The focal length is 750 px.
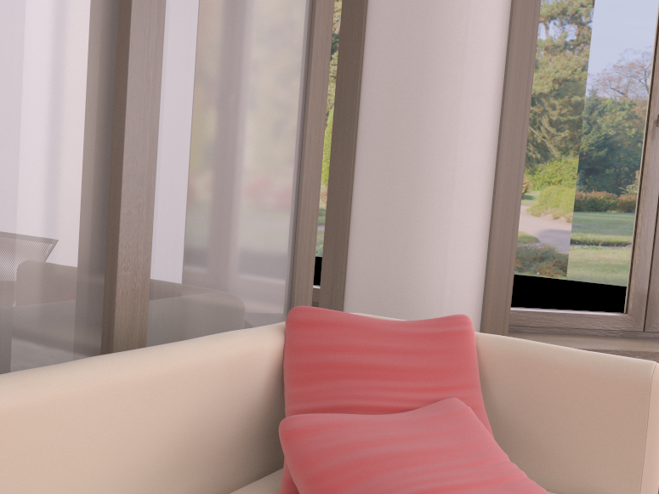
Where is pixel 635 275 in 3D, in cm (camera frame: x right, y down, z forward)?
(154, 14, 376)

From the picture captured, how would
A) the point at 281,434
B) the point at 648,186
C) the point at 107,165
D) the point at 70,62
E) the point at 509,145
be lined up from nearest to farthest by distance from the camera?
the point at 281,434 → the point at 70,62 → the point at 107,165 → the point at 509,145 → the point at 648,186

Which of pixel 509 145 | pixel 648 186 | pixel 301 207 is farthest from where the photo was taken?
pixel 648 186

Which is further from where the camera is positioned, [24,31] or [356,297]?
[356,297]

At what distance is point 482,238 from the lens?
324 cm

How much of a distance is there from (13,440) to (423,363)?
0.92 meters

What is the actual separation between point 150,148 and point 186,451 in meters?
0.65

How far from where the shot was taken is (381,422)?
4.95 feet

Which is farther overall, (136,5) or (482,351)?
(482,351)

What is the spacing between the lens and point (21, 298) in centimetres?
149

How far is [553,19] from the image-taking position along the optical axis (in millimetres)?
3595

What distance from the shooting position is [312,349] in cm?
172

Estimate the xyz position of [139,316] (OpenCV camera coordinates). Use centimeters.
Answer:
(-42, 16, 169)

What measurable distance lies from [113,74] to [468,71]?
1894 millimetres

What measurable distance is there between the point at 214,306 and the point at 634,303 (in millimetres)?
2596

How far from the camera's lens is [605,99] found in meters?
3.67

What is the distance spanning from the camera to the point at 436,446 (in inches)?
57.3

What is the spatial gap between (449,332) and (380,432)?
0.42 meters

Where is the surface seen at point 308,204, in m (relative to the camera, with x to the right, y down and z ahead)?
(-0.06, -0.13, 2.24)

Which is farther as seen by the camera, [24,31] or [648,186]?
[648,186]

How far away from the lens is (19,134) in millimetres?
1456

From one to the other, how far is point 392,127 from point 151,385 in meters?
2.20

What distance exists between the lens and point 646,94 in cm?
371
